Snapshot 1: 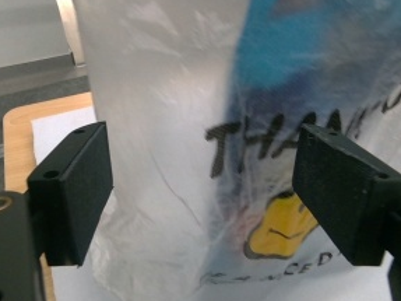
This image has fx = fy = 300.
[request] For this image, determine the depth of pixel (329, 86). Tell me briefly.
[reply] Looks like 0.153 m.
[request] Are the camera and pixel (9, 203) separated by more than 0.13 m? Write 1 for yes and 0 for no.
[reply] 0
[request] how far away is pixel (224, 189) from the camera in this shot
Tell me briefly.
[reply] About 0.174 m.
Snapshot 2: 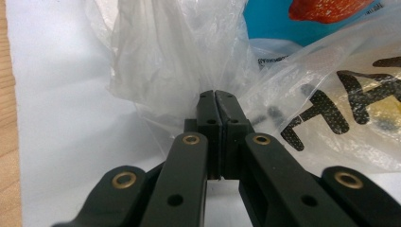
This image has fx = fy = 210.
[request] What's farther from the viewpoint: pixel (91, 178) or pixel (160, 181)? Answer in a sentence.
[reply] The more distant is pixel (91, 178).
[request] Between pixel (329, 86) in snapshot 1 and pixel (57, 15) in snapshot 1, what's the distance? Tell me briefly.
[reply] Roughly 1.677 m in a straight line.
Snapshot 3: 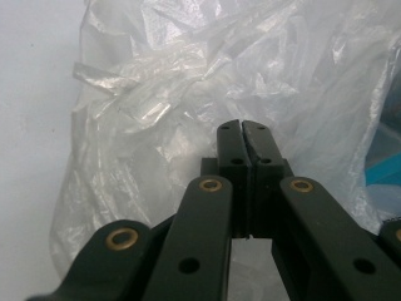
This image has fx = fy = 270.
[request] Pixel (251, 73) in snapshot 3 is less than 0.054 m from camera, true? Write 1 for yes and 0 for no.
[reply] 0
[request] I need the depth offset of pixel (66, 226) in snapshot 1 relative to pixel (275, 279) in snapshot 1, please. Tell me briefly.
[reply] -0.203 m, approximately.
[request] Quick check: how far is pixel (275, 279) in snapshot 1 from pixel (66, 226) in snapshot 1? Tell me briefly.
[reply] Close to 0.248 m.
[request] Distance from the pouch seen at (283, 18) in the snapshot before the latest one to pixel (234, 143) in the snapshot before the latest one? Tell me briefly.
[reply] approx 0.091 m
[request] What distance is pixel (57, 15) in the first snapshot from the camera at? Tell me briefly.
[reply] About 1.487 m.
